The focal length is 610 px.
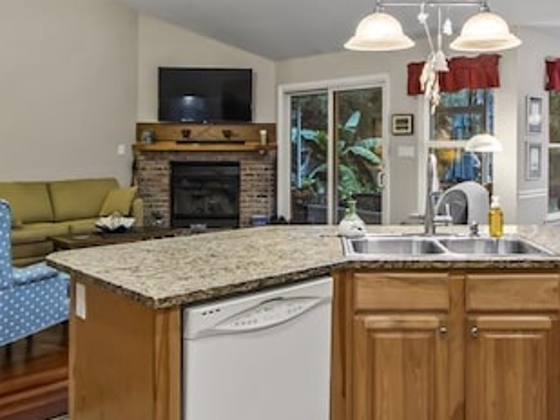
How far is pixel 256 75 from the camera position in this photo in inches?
301

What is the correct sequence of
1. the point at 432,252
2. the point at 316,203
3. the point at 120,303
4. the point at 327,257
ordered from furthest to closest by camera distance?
the point at 316,203, the point at 432,252, the point at 327,257, the point at 120,303

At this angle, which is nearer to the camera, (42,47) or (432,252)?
(432,252)

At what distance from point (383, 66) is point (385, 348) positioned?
15.7 feet

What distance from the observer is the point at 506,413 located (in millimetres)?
2357

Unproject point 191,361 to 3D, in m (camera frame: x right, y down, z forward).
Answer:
(-0.25, 0.42, 1.78)

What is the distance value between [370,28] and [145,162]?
18.4 feet

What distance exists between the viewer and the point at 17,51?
6.55m

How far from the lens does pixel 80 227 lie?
20.5 feet

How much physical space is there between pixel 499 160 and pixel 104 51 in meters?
4.69

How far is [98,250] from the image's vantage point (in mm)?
2272

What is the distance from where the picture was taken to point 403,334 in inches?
90.0

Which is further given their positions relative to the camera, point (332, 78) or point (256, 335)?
point (332, 78)

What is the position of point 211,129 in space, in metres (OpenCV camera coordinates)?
(-0.87, -1.02, 7.53)

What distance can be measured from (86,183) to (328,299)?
17.5ft

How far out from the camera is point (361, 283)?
2.26 meters

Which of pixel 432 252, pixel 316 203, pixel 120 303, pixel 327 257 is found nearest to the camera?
pixel 120 303

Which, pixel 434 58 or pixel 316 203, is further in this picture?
pixel 316 203

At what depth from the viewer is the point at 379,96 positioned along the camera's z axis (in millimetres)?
6792

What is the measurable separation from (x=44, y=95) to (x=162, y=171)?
65.7 inches

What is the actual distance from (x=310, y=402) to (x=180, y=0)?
5.47 metres

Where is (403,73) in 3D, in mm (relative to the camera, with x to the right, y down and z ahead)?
(1306, -1464, 6380)

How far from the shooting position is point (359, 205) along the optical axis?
284 inches
